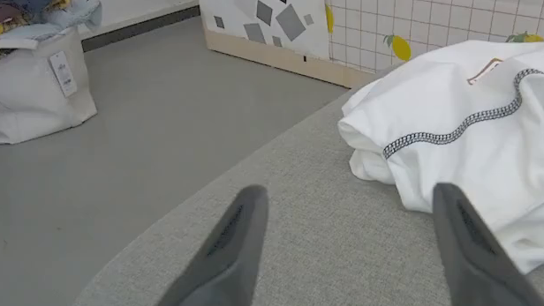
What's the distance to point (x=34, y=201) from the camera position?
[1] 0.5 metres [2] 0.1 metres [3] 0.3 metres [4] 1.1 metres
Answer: [4]
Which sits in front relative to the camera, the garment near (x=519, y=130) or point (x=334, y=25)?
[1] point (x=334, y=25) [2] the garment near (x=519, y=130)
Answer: [2]
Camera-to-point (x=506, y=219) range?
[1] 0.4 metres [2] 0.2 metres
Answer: [2]
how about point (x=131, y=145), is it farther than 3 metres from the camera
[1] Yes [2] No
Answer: [2]
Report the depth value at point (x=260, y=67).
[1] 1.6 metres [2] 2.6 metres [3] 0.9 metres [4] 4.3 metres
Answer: [1]
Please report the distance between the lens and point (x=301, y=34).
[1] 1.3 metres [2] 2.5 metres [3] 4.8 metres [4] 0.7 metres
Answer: [1]
